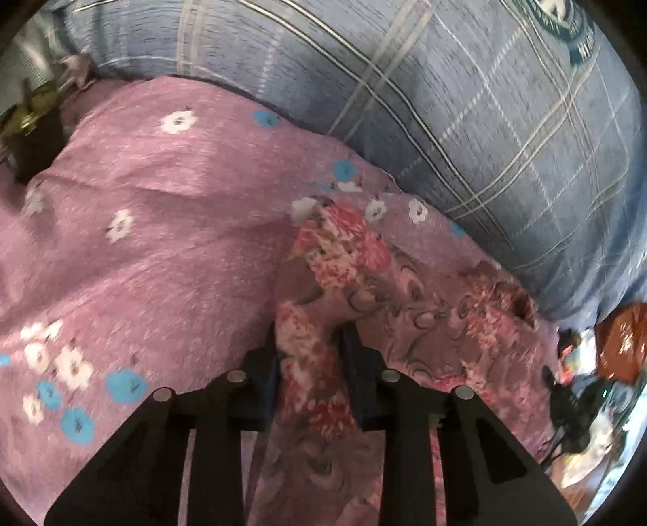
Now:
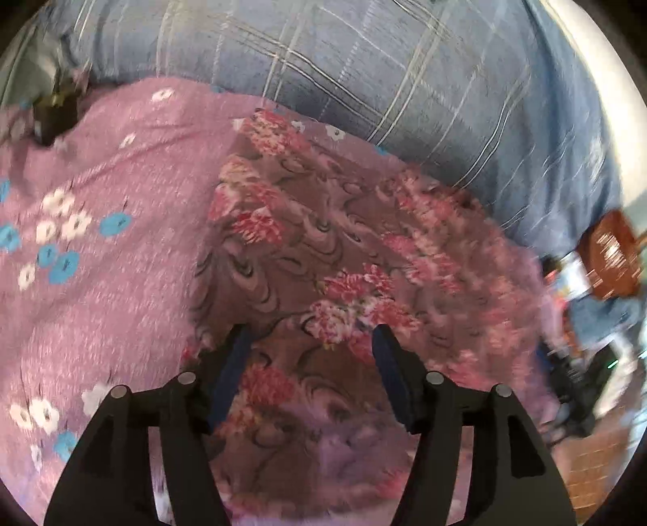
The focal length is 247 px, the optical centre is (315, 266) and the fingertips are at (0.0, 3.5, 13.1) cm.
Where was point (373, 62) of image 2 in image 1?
[489, 126]
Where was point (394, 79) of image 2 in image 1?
[505, 156]
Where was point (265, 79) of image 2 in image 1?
[339, 111]
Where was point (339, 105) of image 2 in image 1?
[429, 169]
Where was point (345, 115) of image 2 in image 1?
[430, 181]
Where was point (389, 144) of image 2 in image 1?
[467, 222]
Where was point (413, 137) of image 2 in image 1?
[495, 222]
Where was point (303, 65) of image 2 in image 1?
[398, 105]
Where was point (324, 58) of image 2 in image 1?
[430, 103]
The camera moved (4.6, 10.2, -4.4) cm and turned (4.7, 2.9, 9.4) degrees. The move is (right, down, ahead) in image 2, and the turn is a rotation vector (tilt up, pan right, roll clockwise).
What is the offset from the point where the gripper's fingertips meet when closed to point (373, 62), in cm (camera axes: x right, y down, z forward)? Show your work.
Same point in image 1: (489, 126)
Lens distortion: too large to triangulate
Depth by eye ≈ 19.1 cm
Right of the camera ≈ 6.2 cm
Down from the camera ≈ -21.8 cm
Offset = (right, down, depth) − fingertips = (6.2, -21.8, 19.1) − (0.0, 3.5, 13.1) = (6.2, -25.3, 6.0) cm
Between the fingers? no
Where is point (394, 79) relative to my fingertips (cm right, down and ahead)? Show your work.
Same point in image 1: (505, 156)
Lens distortion: too large to triangulate
Depth by eye ≈ 20.4 cm
Right of the camera ≈ 8.8 cm
Down from the camera ≈ -20.6 cm
Offset = (right, down, depth) − fingertips = (8.8, -20.6, 20.4) − (0.0, 3.5, 13.1) = (8.8, -24.1, 7.3) cm
Between the fingers? no
